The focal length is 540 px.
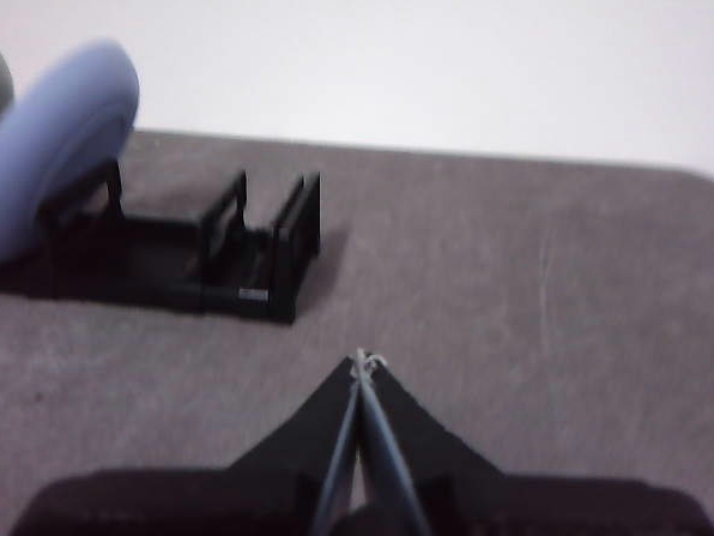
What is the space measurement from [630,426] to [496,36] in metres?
0.534

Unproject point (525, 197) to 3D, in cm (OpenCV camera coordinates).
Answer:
(19.7, -8.3, 62.8)

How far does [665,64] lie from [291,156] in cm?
49.6

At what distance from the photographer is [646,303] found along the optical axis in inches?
17.51

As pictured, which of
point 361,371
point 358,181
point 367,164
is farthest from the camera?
point 367,164

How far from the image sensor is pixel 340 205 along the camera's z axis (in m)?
0.594

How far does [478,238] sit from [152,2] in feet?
1.727

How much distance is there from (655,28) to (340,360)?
60.4 cm

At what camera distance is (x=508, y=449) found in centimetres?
31.1

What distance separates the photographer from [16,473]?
11.16 inches

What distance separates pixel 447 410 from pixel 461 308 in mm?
115

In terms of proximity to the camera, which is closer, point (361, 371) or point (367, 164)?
point (361, 371)

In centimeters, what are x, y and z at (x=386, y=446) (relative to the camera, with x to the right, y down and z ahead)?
(0.5, 3.0, 9.1)

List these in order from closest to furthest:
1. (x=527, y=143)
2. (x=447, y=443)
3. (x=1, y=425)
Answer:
(x=447, y=443) → (x=1, y=425) → (x=527, y=143)

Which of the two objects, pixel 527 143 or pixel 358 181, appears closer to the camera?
pixel 358 181

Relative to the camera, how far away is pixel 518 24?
0.681 m

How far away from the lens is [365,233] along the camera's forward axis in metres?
0.539

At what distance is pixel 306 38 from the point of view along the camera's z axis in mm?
713

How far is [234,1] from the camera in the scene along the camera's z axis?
699mm

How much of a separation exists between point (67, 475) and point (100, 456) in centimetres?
1.7

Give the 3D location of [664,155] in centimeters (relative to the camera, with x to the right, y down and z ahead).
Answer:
(42.5, -15.6, 74.4)

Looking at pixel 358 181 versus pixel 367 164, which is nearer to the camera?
pixel 358 181

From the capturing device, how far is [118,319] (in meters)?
0.400
